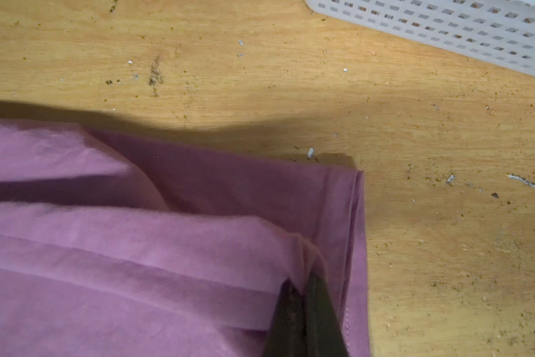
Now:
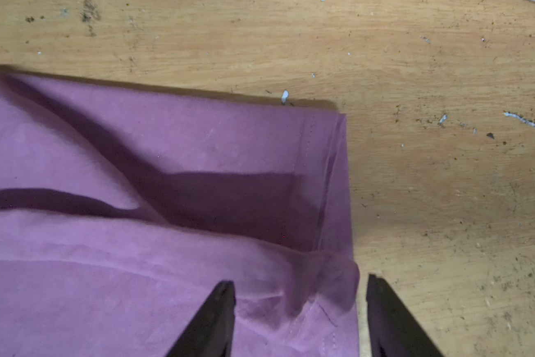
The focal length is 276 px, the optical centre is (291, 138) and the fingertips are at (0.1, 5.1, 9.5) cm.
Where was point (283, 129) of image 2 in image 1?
[309, 181]
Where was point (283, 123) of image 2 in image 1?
[309, 175]
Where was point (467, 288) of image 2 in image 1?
[474, 339]
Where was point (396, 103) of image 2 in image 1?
[408, 162]
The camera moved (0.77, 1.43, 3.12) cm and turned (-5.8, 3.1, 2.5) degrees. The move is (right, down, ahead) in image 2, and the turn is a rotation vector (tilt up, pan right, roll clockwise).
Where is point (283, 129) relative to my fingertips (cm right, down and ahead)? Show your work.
Same point in image 1: (309, 181)
Lens distortion: small, but non-square pixels can throw off triangulation
Depth ≈ 17.3 cm
Right of the camera = (x − centre x) × depth / focal length = (283 − 291) × 17.3 / 276 = -0.5 cm
Down from the camera = (y − centre y) × depth / focal length = (129 − 138) × 17.3 / 276 = -0.6 cm
Offset = (right, down, depth) − fingertips = (-0.5, -0.6, 17.3) − (0.1, 5.1, 9.5) = (-0.6, -5.7, 7.8) cm
Between the fingers? no
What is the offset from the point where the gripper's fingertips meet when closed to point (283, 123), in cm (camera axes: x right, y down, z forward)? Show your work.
Same point in image 1: (309, 175)
Lens distortion: small, but non-square pixels can throw off triangulation
Depth ≈ 17.2 cm
Right of the camera = (x − centre x) × depth / focal length = (283 − 291) × 17.2 / 276 = -0.5 cm
Down from the camera = (y − centre y) × depth / focal length = (123 − 138) × 17.2 / 276 = -0.9 cm
Offset = (right, down, depth) − fingertips = (-0.5, -0.9, 17.2) − (0.1, 5.1, 9.5) = (-0.6, -6.0, 7.7) cm
Between the fingers? no
